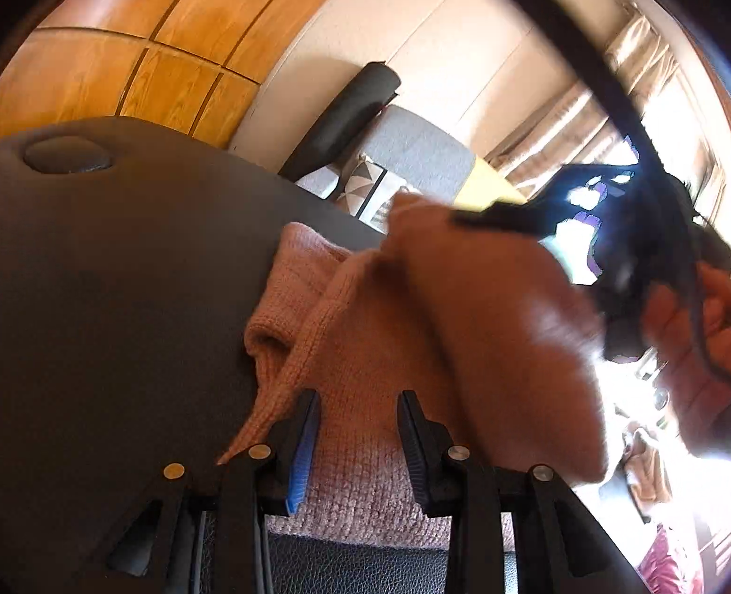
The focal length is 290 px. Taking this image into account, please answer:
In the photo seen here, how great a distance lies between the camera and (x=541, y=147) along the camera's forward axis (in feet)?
3.21

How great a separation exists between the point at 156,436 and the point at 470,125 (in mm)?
1356

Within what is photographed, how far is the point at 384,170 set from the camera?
0.85m

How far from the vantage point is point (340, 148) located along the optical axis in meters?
0.93

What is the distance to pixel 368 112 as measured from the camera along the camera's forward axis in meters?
0.89

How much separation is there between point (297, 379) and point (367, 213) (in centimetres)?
75.9

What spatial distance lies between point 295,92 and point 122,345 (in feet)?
4.00

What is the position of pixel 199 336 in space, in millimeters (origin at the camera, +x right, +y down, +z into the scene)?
(-88, 20, 137)

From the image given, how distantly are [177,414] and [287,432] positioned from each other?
0.192 ft

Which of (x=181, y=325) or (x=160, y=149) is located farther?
(x=160, y=149)

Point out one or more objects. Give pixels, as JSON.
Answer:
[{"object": "cream wall", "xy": [435, 63]}, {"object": "pink knitted sweater", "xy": [365, 349]}]

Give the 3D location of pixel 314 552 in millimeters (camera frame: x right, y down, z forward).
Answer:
(-19, 101, 81)

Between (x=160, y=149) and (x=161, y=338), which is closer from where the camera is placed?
(x=161, y=338)

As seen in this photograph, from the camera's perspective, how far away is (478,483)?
5.9 centimetres

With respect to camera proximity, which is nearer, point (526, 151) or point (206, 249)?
point (206, 249)

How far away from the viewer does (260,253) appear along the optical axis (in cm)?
23.5

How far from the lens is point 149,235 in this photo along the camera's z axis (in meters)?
0.17

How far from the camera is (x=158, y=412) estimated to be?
0.09m
